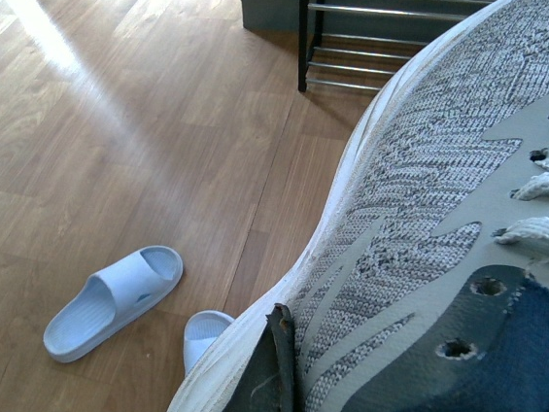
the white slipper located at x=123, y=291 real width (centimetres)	9.5
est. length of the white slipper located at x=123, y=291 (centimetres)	24.3
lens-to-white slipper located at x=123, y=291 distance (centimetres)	59.0
